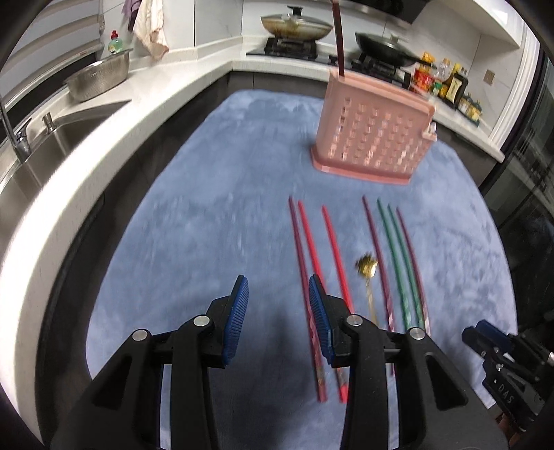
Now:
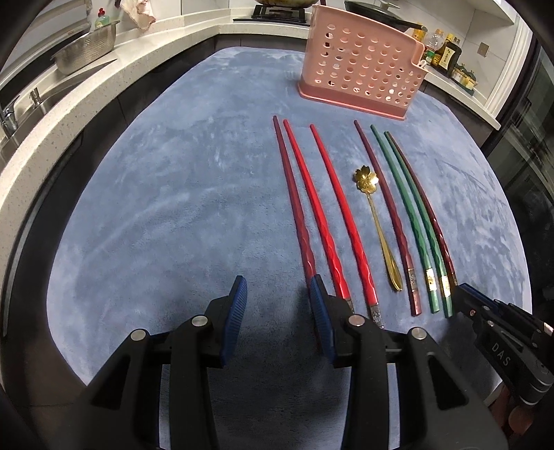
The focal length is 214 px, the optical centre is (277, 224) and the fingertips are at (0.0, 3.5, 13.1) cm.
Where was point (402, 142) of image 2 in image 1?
[404, 213]
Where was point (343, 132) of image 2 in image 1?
[351, 212]
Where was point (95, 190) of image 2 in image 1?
[127, 261]
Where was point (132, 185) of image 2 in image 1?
[163, 263]
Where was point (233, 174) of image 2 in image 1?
[255, 264]
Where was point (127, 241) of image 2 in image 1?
[168, 319]
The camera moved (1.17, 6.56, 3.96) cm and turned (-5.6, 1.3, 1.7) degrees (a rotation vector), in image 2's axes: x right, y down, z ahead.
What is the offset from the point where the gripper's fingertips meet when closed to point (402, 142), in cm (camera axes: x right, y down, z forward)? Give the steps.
Same point in image 1: (404, 213)
Lens distortion: too large to triangulate
Depth by eye ≈ 24.7 cm
Right of the camera ≈ 17.5 cm
Down from the camera ≈ -11.6 cm
Offset = (right, down, depth) − fingertips = (17.5, -11.6, 24.7) − (0.0, 3.5, 13.1) = (17.5, -15.1, 11.6) cm
Between the fingers? no
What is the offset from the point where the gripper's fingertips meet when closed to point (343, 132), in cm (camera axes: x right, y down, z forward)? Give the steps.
Same point in image 1: (351, 212)
Lens distortion: too large to triangulate
Depth by eye ≈ 23.4 cm
Right of the camera ≈ 8.0 cm
Down from the camera ≈ -11.2 cm
Offset = (right, down, depth) − fingertips = (8.0, -11.2, 23.4) − (0.0, 3.5, 13.1) = (8.0, -14.7, 10.3) cm
Between the fingers? no
